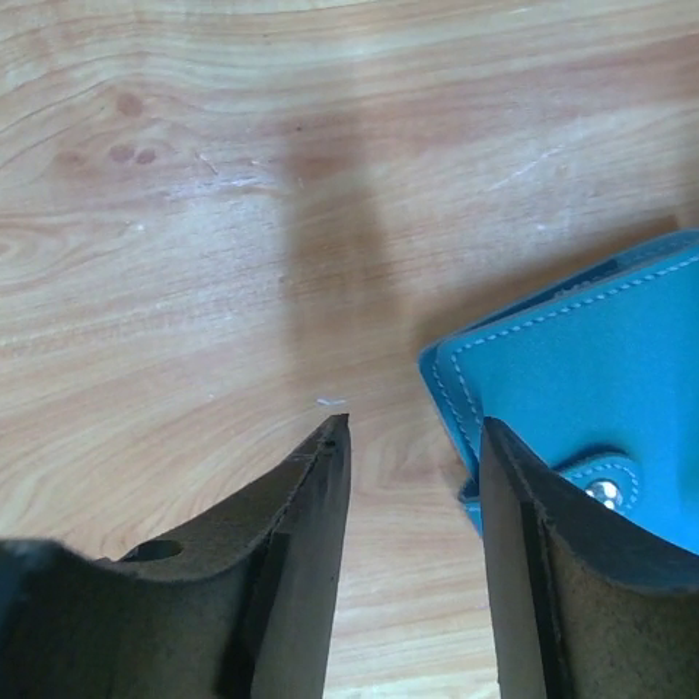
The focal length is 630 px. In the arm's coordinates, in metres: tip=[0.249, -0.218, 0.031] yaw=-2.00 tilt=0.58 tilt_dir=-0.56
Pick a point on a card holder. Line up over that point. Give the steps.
Card holder: pixel (602, 364)
Spot straight below the gripper: (405, 393)
Gap right in the image: about 0.046 m
Gap up in the image: about 0.015 m
Image right, in the arm's axes = (cos(yaw), sin(yaw)) = (cos(-2.00), sin(-2.00)) = (-0.416, -0.909)
Image up, in the arm's axes = (-sin(yaw), cos(yaw)) = (0.909, -0.416)
Move = gap right * image right + gap up * image up = 0.046 * (-0.416, -0.909) + 0.015 * (0.909, -0.416) = (-0.006, -0.048) m
Goal = tip + move = (0.249, -0.218) + (-0.006, -0.048) = (0.243, -0.266) m
Length of the move = sqrt((-0.006)^2 + (-0.048)^2) = 0.048 m
Lined up before moving (within 0.02 m)? 0.048 >= 0.02, so no
